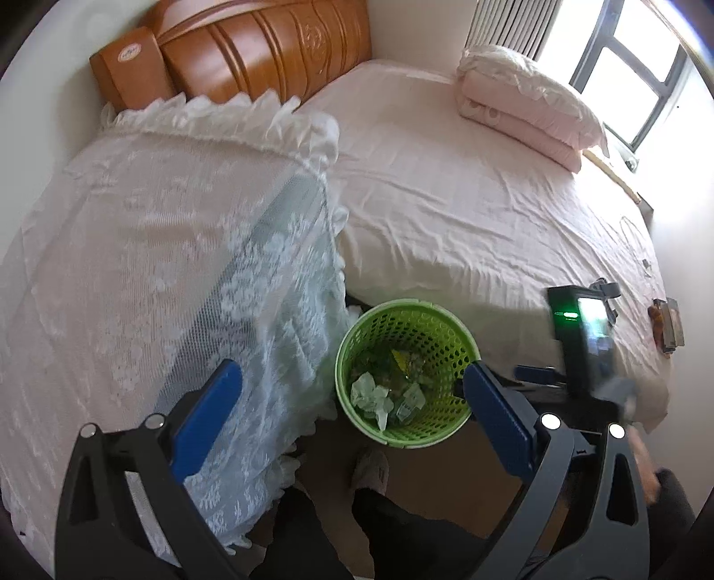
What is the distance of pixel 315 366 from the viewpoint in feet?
1.426

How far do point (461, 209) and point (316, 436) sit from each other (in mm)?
841

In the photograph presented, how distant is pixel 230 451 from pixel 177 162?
0.335 metres

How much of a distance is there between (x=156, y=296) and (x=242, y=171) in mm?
144

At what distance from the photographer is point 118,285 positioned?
17.7 cm

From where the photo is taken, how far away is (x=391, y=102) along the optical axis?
2.956ft

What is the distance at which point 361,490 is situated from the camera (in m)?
0.755

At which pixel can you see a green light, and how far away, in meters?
[570, 315], 0.144 meters

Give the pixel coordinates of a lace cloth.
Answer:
(156, 267)

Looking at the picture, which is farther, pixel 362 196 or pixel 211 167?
pixel 362 196

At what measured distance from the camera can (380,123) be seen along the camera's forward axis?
32.13 inches

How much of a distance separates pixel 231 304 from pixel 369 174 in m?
0.598

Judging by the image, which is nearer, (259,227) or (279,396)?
(259,227)

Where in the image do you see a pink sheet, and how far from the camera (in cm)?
(468, 200), 68.1 cm

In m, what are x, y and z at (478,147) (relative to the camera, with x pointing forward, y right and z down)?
(0.825, 0.457, -0.524)

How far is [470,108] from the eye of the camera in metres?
0.875

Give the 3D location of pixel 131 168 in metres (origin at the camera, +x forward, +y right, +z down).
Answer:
(0.247, -0.289, -0.161)

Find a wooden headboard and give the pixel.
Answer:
(249, 57)

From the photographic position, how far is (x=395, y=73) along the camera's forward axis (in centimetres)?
106.6

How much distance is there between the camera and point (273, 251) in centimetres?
22.4

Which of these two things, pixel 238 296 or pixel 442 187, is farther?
pixel 442 187
